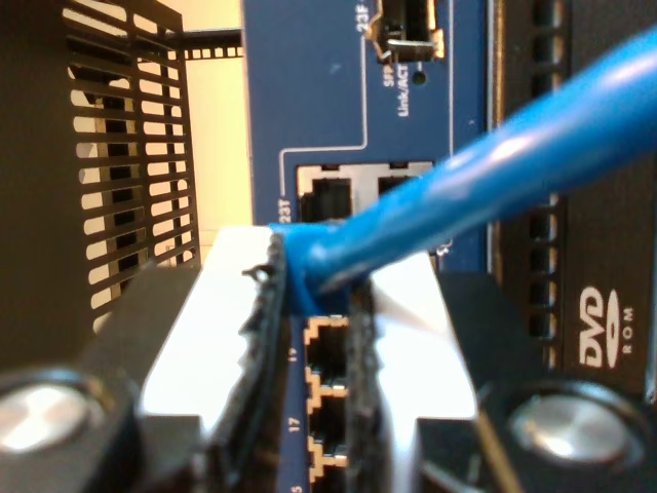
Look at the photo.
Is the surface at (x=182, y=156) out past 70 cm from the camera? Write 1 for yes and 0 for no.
0
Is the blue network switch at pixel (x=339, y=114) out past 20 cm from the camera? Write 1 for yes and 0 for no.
0
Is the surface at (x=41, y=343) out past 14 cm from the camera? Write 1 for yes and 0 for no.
1
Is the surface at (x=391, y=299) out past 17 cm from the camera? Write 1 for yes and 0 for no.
0
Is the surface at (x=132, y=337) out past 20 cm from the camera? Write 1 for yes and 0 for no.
0
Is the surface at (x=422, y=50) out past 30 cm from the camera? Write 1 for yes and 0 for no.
0
